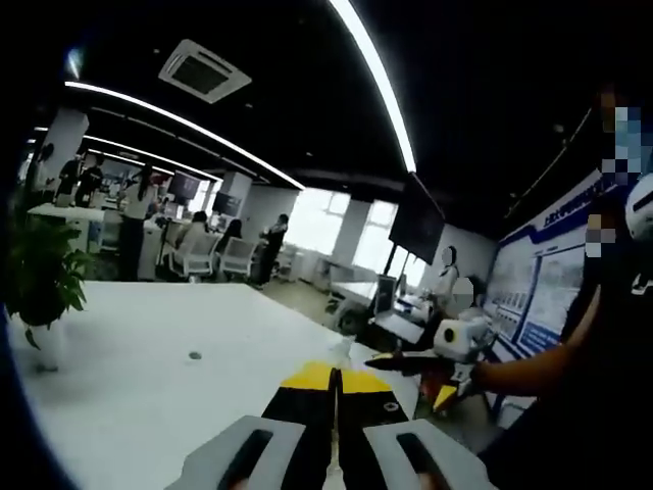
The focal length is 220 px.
> how far away is the spot at <192, 307> from the camera in this shot
Report lengths in m. Tell me briefly.
I'd say 0.73 m.
> The spot at <378, 236> and the spot at <503, 317>: which one is nearer to the camera? Tell me briefly.
The spot at <503, 317> is nearer the lens.
> I need to know if the spot at <382, 141> is closer than 1 m to the camera. Answer yes or no.
No
> What's the depth to the spot at <515, 206>? Report lengths in m. Tell me briefly.
About 2.46 m.
> For this image, determine the depth of the spot at <481, 400>. Report lengths in m. Tell me briefly.
Estimated at 1.54 m.
